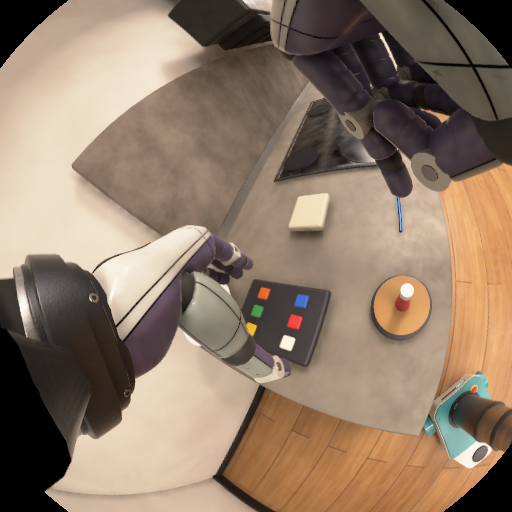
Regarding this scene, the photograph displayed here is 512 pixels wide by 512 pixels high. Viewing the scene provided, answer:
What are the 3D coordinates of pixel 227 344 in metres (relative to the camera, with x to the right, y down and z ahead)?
(-0.014, 0.043, 0.085)

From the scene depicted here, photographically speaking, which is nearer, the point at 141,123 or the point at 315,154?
the point at 141,123

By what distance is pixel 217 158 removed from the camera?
748 mm

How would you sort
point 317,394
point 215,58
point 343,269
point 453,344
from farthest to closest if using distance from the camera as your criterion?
1. point 215,58
2. point 453,344
3. point 343,269
4. point 317,394

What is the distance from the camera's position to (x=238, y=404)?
1005mm

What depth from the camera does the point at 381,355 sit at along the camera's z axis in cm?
25.4

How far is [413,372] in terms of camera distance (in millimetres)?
201

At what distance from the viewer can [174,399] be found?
675 millimetres

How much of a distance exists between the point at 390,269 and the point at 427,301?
4.19 inches

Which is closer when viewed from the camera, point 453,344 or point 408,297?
point 408,297

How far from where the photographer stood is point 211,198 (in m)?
0.745

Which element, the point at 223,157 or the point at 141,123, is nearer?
the point at 141,123

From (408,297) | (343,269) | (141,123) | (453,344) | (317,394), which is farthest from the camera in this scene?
(453,344)

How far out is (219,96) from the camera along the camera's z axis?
70.6 centimetres

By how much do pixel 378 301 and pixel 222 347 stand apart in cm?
31.4

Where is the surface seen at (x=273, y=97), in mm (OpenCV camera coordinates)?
(124, -1127, 1029)

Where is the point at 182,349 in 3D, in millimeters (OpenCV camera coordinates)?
(-323, 411, 730)

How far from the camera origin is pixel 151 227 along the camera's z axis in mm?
576

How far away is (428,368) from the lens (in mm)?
186

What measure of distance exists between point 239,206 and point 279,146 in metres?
0.383

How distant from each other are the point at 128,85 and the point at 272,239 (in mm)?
872

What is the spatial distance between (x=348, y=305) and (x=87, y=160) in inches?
31.42

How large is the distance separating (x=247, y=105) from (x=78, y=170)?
3.012 feet
